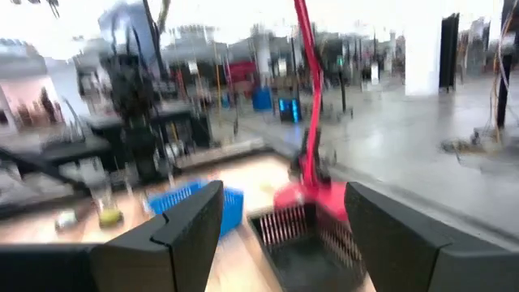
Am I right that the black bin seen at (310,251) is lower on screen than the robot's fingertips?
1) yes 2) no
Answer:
1) yes
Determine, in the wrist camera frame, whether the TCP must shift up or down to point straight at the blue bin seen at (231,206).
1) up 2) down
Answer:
2) down
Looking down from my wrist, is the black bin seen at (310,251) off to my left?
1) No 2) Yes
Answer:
1) No
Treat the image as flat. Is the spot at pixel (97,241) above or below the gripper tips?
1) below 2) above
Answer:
1) below
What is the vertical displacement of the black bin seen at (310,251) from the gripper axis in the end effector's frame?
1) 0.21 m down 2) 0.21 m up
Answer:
1) 0.21 m down
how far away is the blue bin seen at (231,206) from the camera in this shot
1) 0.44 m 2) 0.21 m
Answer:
1) 0.44 m
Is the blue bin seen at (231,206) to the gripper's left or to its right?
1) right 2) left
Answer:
2) left
